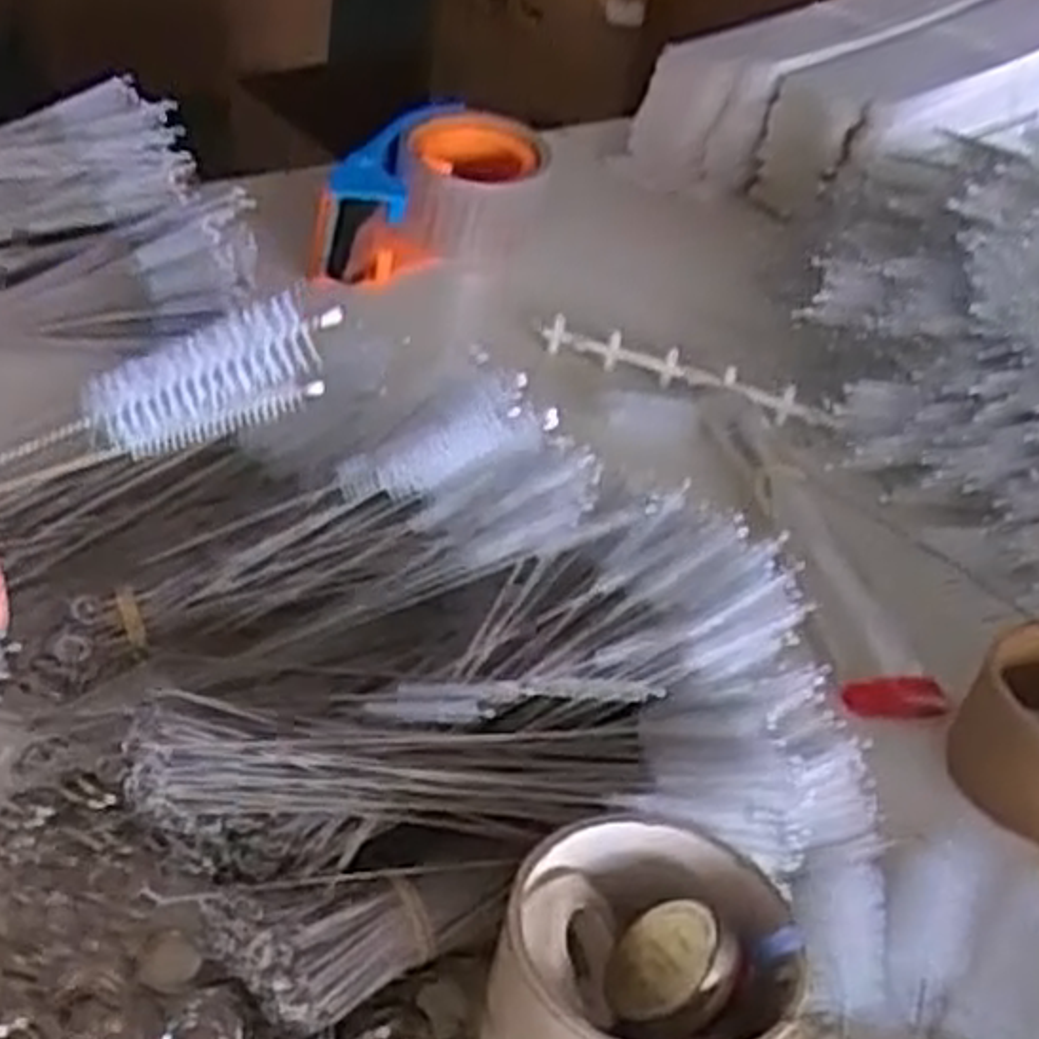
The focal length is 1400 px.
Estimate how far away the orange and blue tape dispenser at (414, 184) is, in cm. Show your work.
Opposite edges: (315, 223), (548, 164)
True span: about 14.1 cm
Span in the image = sqrt((548 - 315)^2 + (223 - 164)^2) = 240 px
Depth = focal length * true span / span in the image = 1400 * 14.1 / 240 = 82.2 cm
